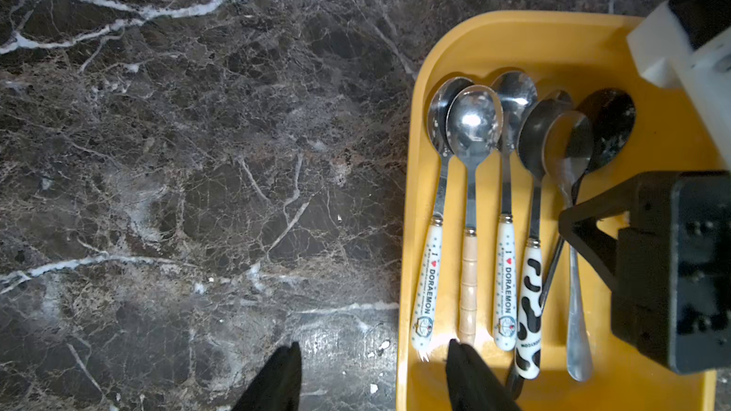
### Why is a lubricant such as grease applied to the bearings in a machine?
It reduces friction and wear between the moving parts.

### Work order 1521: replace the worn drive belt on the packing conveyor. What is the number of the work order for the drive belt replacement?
The work order number is 1521.

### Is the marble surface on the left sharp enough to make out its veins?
Yes, the pale veins in the dark marble are clearly visible.

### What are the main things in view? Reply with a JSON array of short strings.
["dark marble surface", "yellow tray", "spoons", "black gripper fingers", "black and white robot parts"]

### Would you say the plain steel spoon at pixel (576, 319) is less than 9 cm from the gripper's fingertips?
no

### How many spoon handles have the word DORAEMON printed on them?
Two handles

